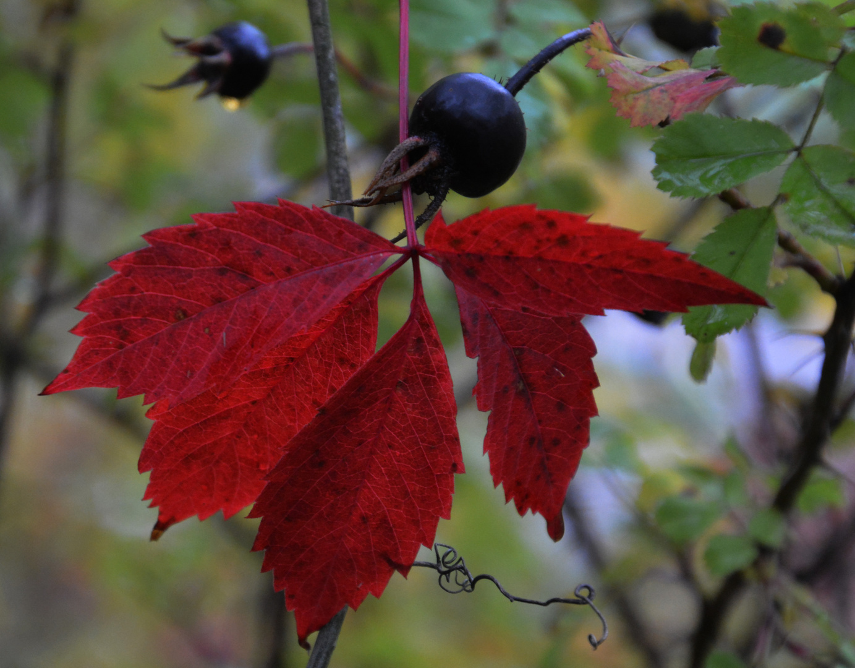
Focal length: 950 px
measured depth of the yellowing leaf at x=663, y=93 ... 11.1 cm
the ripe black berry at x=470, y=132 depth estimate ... 10.9 cm
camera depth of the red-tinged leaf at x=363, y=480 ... 10.8 cm
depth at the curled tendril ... 12.6 cm
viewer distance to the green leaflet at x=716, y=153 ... 11.3 cm
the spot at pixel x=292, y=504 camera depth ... 10.7 cm
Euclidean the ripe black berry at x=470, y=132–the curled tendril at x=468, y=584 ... 5.9 cm
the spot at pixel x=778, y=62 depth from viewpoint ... 10.7 cm
